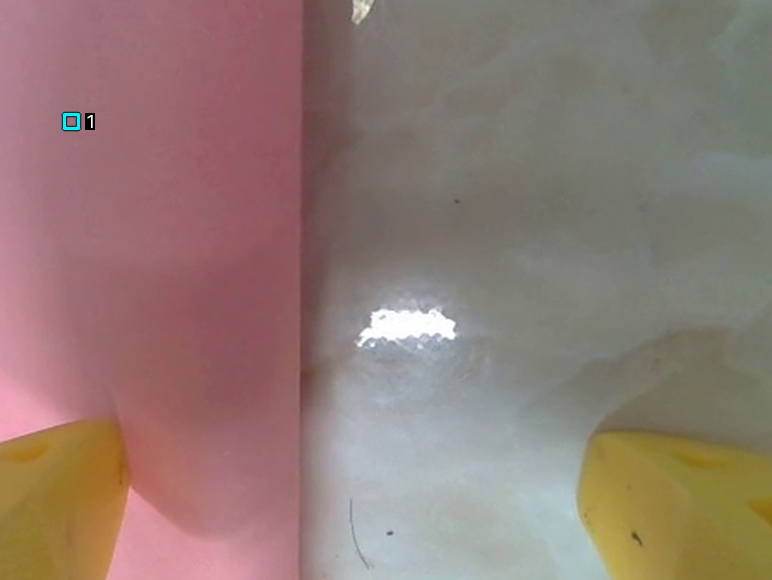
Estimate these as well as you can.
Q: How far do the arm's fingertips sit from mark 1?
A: It's 5.9 centimetres.
